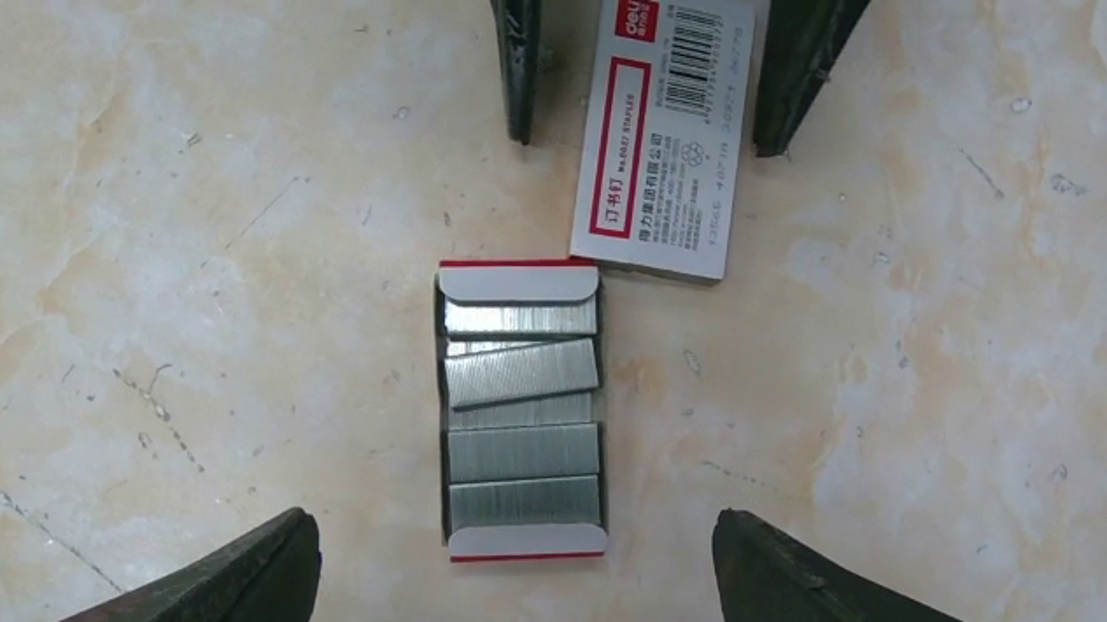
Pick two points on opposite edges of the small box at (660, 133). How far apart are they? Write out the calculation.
Real size ≈ 3.9 cm
Edge pixels: (587, 124), (742, 144)
Size in the image = √((742 − 587)² + (144 − 124)²) = 156 px
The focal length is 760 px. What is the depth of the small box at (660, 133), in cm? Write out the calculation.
Distance from the camera = focal length × real size / size in the image = 760 × 3.9 / 156 = 19.0 cm
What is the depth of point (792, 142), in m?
0.20
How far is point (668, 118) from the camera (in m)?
0.18
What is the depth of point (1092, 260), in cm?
20.6
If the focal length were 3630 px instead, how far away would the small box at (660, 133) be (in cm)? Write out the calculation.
Distance from the camera = focal length × real size / size in the image = 3630 × 3.9 / 156 = 90.8 cm
